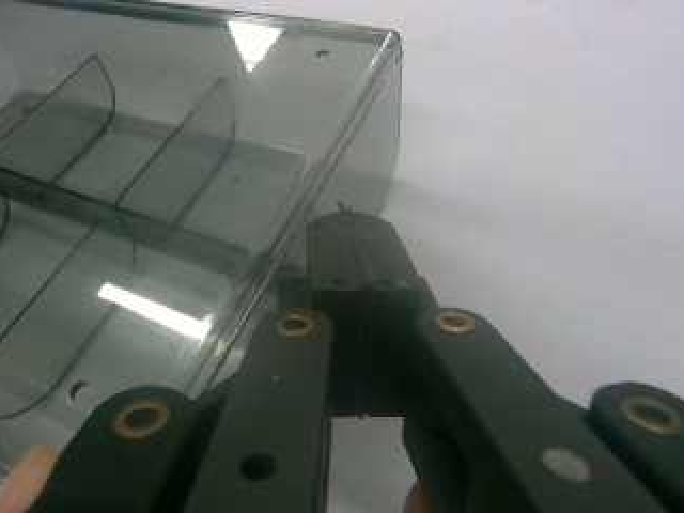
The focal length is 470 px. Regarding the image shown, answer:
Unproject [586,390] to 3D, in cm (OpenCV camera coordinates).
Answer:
(5.8, 3.2, 11.4)

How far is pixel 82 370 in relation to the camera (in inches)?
4.22

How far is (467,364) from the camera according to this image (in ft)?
0.208

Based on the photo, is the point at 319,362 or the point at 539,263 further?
the point at 539,263

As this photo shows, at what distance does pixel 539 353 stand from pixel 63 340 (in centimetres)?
12.0

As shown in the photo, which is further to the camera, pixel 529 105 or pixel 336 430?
pixel 529 105

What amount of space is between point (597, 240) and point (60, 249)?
0.158 m

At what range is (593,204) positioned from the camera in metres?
0.145

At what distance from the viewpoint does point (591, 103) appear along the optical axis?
0.170 meters

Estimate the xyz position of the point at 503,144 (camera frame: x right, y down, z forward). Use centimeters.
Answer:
(5.5, -3.8, 16.2)

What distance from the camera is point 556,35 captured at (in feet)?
0.637

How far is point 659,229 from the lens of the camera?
138mm

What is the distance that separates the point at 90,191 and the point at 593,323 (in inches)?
6.18

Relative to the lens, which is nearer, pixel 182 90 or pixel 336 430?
pixel 336 430

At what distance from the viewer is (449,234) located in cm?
14.3

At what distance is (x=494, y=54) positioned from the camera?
19.1cm

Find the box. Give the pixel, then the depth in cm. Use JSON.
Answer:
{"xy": [73, 182], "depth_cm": 15.5}

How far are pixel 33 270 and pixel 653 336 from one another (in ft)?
0.556
